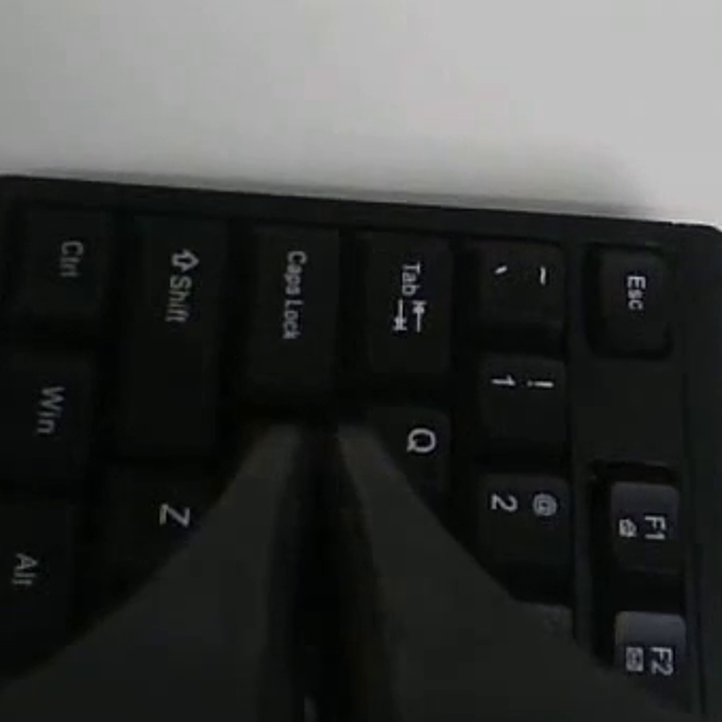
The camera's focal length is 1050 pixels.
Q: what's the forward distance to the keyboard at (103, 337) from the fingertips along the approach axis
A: Something like 0.057 m.
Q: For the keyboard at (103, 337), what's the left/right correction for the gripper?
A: Approximately 0.034 m left.
